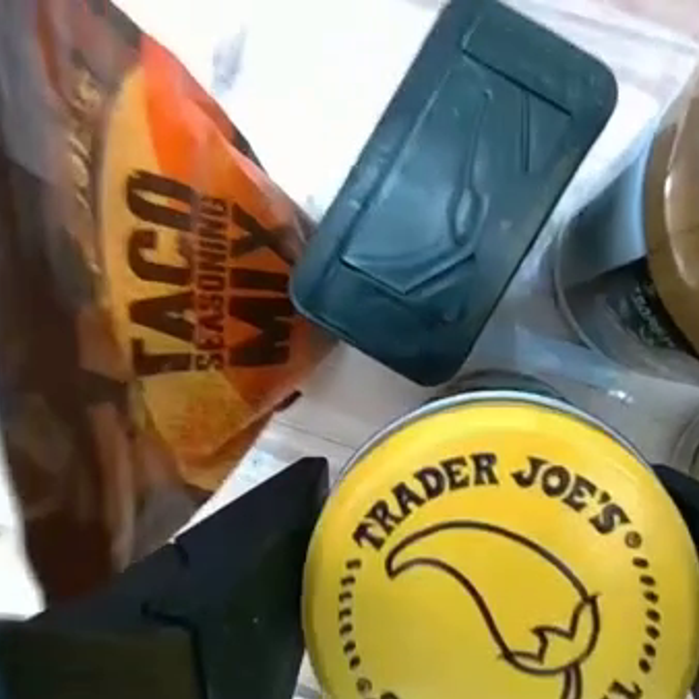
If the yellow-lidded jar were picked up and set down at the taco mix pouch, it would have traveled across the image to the left.
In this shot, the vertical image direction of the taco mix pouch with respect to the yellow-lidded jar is up.
